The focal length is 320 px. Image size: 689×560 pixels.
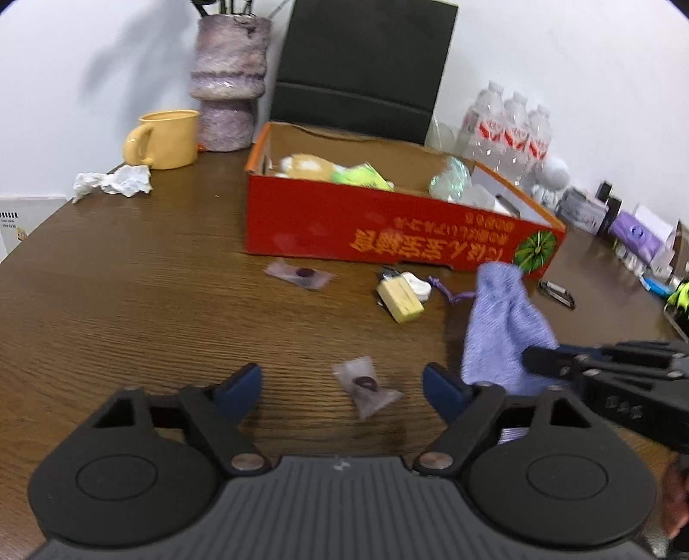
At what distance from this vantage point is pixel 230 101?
43.3 cm

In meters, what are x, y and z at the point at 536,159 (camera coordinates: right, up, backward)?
(0.408, 0.274, -0.550)

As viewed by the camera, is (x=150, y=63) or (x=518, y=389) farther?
(x=150, y=63)

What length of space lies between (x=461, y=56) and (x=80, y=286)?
691mm

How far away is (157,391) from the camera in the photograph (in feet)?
0.488

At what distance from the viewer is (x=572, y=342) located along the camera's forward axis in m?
0.252

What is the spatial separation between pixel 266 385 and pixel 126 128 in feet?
2.254

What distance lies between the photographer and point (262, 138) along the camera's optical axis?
30.2 cm

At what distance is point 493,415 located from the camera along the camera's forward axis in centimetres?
7.6

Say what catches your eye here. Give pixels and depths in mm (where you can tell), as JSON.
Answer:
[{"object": "black paper bag", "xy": [362, 68], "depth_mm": 413}, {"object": "purple vase", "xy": [228, 86], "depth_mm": 404}, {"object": "clear-wrapped candy", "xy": [366, 386]}, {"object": "red cardboard box", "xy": [387, 223], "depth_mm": 256}, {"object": "purple woven pouch", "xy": [499, 318], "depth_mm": 203}, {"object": "yellow block", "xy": [400, 298], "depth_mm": 229}]

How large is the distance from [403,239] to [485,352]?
0.121 meters

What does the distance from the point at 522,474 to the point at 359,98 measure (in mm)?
516

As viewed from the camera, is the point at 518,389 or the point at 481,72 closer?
the point at 518,389

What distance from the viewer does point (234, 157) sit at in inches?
18.50

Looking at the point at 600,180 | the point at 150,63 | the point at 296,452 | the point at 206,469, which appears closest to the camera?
the point at 206,469

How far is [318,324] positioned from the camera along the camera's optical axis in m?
0.214

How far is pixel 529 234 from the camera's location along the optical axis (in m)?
0.282

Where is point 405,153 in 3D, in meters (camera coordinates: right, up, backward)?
(0.093, 0.200, -0.441)
